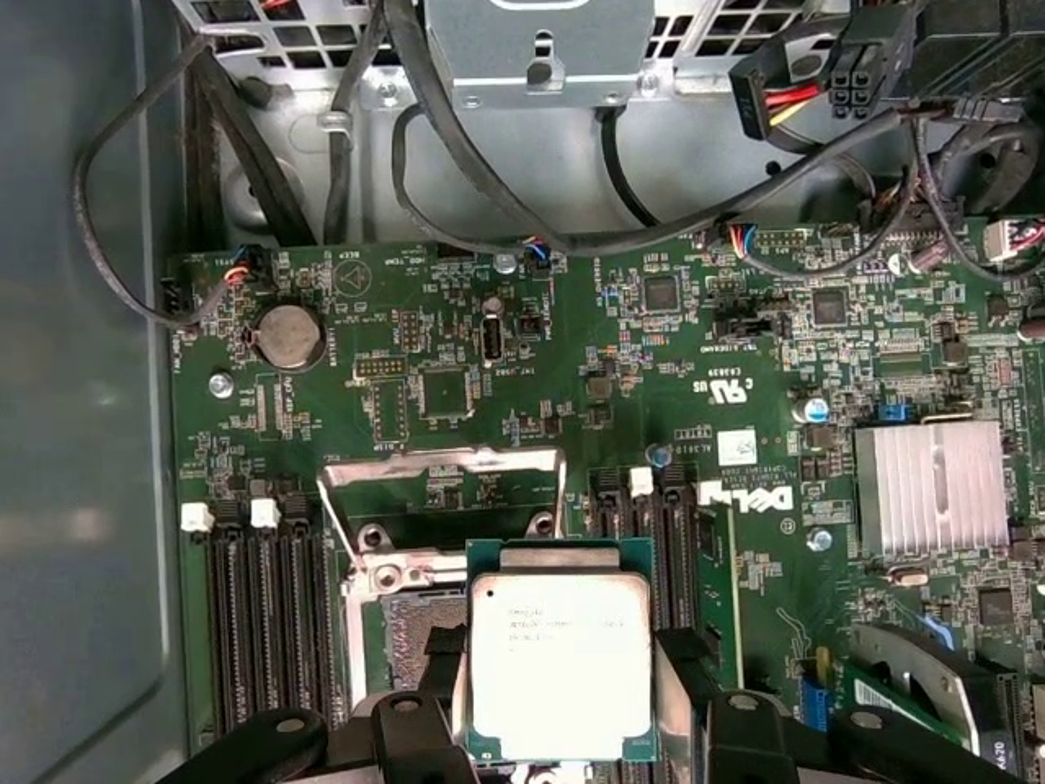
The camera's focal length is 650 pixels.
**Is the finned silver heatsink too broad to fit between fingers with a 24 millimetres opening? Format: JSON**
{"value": true}

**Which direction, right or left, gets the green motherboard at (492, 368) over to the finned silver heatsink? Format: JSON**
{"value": "right"}

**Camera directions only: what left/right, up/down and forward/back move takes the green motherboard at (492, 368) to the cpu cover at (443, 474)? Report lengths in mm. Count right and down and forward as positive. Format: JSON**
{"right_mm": -16, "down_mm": 35, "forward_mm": -2}

